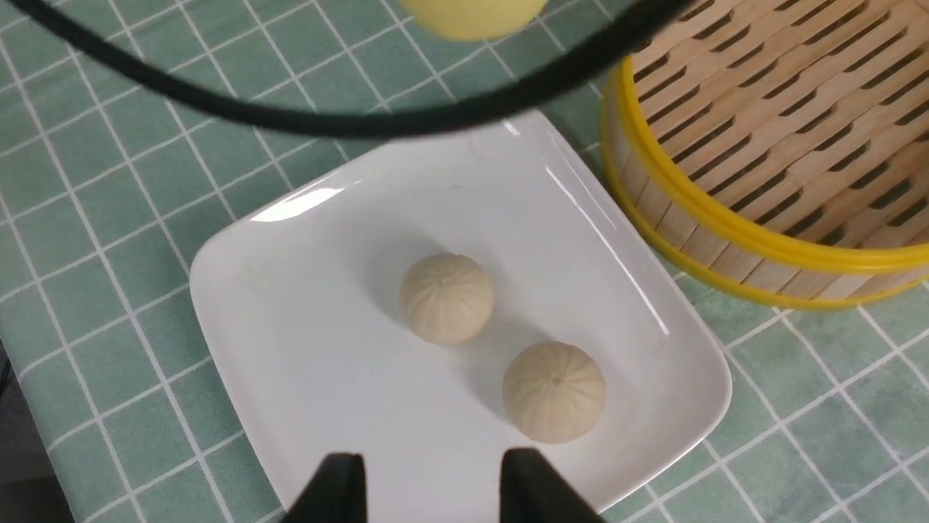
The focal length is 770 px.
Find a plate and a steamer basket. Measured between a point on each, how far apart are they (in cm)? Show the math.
Plate: pixel (487, 193), depth: about 47.4 cm
Steamer basket: pixel (768, 109), depth: about 46.0 cm
Offset across the image: about 17.0 cm
Depth offset = 47.4 - 46.0 = 1.4 cm
Total distance = sqrt(offset across the image^2 + depth offset^2) = sqrt(17.0^2 + 1.4^2) = 17.1 cm
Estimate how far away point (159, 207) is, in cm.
49.4
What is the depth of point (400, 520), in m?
0.408
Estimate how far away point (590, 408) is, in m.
0.390
